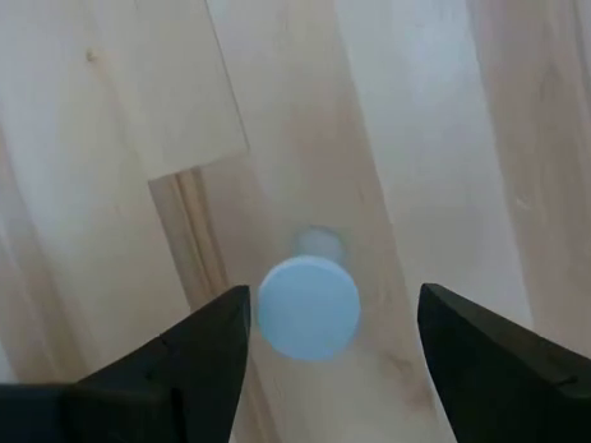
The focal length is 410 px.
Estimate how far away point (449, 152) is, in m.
0.153
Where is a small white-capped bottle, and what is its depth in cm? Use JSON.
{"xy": [309, 307], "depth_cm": 10.5}
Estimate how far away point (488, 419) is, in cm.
7.4
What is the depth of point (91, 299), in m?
0.178
